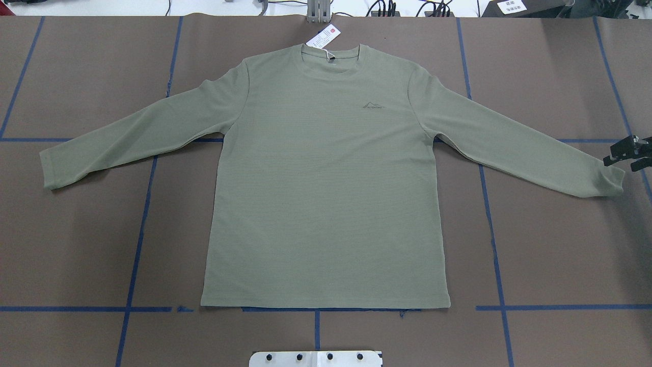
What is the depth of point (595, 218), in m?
0.832
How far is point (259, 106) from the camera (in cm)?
93.0
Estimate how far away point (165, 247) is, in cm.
79.6
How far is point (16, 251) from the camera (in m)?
0.790
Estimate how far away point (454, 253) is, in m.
0.802
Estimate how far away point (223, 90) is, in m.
0.941
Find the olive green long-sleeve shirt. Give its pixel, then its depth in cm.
(325, 194), 85.0 cm
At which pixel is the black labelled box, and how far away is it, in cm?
(494, 8), 111.2 cm
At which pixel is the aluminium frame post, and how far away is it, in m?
(318, 10), 0.990 m
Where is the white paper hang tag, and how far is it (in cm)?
(327, 34), 101.9 cm
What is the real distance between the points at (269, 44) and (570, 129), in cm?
83.7
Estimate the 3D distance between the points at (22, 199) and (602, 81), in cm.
150.5
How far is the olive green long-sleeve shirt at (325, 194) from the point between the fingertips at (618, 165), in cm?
70.8
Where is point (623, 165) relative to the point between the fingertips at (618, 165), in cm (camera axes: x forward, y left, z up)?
1.5, -2.4, 0.0
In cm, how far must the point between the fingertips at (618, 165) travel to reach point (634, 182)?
6.1
